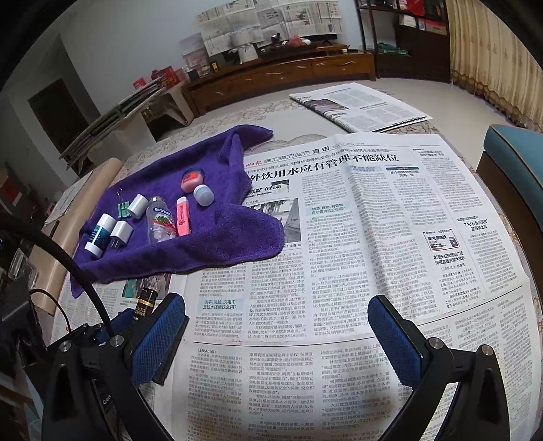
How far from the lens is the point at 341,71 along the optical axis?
1561mm

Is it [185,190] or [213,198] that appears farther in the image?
[185,190]

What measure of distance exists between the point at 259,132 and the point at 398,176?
0.224 metres

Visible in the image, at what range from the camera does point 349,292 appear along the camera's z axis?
162mm

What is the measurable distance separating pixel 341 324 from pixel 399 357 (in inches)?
3.41

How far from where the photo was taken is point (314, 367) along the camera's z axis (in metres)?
0.131

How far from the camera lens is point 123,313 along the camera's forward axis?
0.181 m

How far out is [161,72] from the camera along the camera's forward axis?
5.278 ft

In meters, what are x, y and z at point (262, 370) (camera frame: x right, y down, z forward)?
(-0.007, 0.117, 0.139)

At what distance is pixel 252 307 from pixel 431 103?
6.241ft

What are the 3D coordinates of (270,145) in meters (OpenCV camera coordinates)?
(-0.002, -0.122, 0.337)

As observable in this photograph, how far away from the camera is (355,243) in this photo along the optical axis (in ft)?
0.619

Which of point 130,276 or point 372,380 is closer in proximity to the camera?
point 372,380

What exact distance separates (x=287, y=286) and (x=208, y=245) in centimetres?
8.3

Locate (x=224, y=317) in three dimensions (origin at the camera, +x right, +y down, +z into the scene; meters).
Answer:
(-0.042, 0.086, 0.177)

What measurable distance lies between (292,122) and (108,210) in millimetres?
413

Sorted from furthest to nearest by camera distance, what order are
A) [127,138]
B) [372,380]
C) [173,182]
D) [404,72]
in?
[404,72] > [127,138] > [173,182] > [372,380]

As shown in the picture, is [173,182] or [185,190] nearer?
[185,190]

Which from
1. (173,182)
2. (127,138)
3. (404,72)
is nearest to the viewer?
(173,182)

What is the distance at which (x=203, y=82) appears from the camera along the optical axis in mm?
1693

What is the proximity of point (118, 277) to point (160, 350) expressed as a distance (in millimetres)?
233

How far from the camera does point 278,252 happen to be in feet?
0.669

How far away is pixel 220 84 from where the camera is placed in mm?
1689
